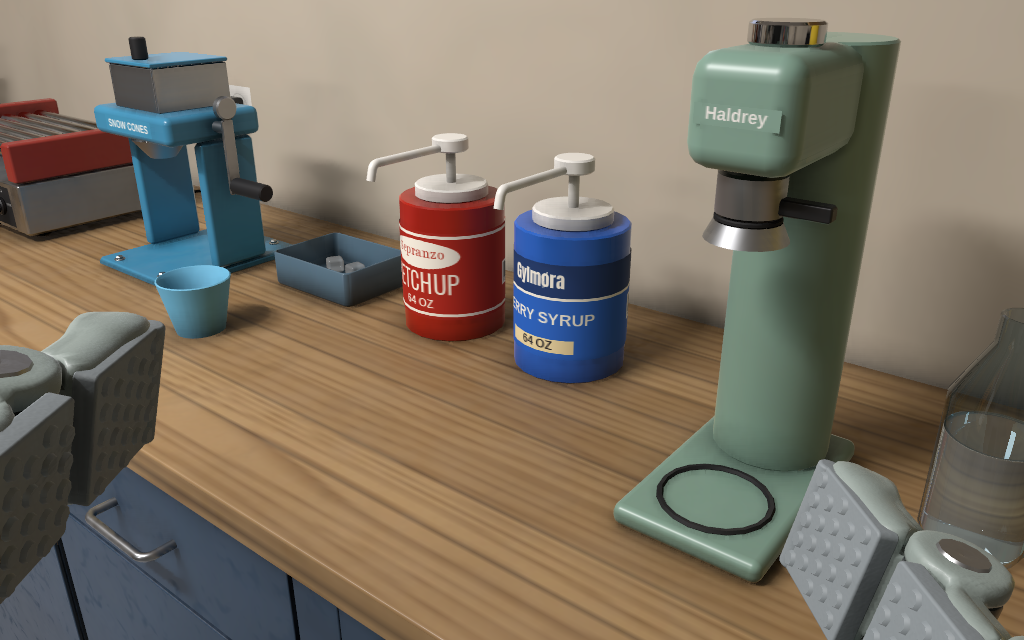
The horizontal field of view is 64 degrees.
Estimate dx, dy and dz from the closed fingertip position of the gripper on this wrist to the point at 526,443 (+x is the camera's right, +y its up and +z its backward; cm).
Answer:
(1.8, -9.8, -65.9)

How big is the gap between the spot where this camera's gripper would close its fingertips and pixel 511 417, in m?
0.710

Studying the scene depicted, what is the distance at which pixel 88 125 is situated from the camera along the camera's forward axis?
62.62 inches

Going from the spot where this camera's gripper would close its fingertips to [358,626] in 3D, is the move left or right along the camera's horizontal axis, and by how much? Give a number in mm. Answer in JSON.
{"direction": "left", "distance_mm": 120}

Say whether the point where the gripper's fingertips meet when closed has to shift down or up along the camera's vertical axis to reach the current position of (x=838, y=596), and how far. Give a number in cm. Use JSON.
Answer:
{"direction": "down", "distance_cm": 2.2}

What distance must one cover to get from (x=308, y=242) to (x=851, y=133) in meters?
0.838

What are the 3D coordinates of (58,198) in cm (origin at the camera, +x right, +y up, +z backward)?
(-76.5, 20.5, -139.2)

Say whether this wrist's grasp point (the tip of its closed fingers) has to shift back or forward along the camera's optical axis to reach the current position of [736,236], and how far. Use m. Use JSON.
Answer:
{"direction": "forward", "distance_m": 0.427}

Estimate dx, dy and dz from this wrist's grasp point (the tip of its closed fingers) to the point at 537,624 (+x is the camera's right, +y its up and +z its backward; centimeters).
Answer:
(2.2, -19.4, -43.9)

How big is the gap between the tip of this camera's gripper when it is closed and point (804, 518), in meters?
0.058

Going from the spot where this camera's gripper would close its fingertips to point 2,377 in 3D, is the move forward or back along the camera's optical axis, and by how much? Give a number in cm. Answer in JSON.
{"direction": "back", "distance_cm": 4.0}

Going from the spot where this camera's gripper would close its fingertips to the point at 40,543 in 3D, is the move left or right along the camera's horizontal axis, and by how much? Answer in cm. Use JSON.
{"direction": "left", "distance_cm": 5.9}

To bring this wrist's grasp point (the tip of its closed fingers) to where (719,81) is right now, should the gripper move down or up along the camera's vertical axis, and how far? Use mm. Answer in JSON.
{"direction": "up", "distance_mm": 177}

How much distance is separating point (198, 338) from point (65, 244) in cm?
51.4

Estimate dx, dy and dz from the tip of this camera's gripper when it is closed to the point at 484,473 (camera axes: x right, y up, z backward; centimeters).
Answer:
(-2.2, -11.9, -61.2)

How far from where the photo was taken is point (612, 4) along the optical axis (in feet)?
3.343

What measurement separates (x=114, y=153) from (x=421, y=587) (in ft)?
3.773

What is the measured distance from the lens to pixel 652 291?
1115 mm

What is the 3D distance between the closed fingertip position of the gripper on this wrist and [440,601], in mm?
498

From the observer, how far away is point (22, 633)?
1.411 m
